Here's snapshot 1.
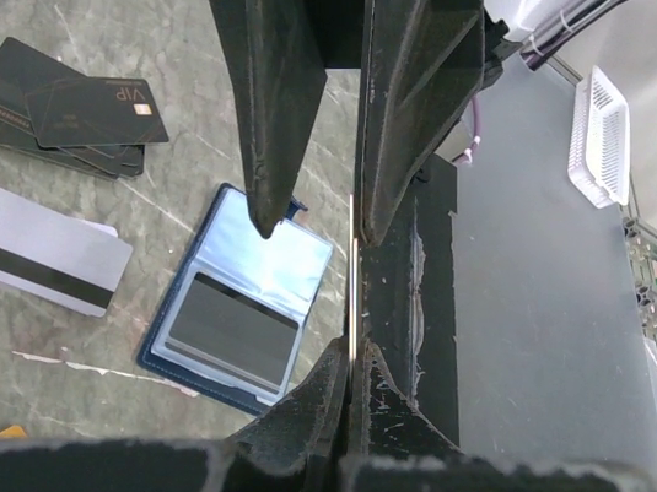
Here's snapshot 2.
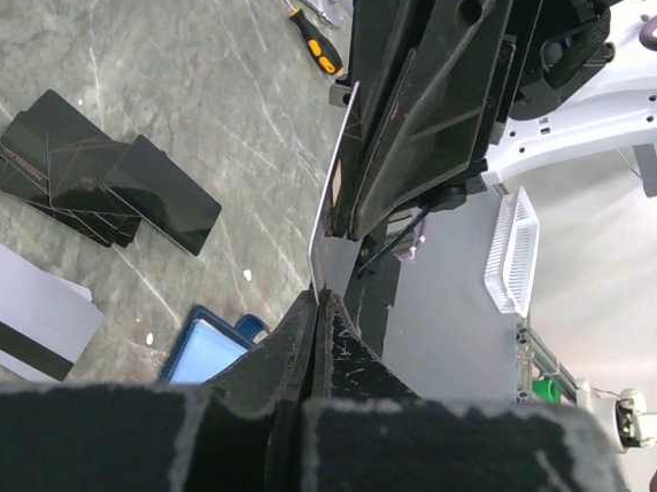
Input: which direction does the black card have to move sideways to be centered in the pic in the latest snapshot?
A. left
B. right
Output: B. right
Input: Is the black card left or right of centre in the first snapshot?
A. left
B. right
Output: A. left
